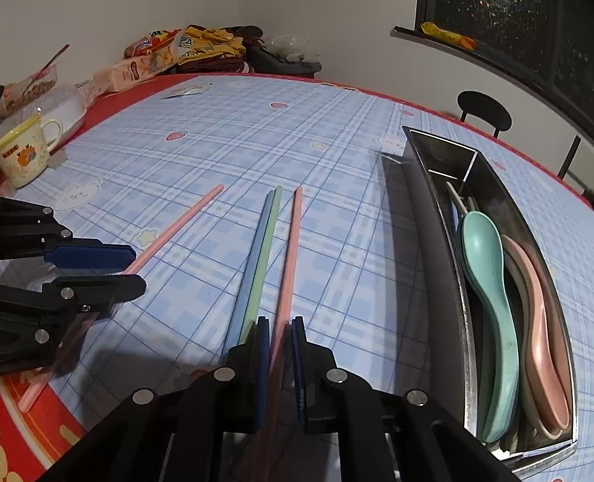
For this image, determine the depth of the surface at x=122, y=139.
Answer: 29.3 centimeters
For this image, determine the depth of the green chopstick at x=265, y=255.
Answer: 16.5 centimeters
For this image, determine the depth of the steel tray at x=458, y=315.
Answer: 9.8 centimeters
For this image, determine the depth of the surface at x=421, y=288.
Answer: 15.5 centimeters
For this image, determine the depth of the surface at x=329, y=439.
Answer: 9.4 centimeters
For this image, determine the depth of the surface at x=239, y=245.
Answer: 17.0 centimeters
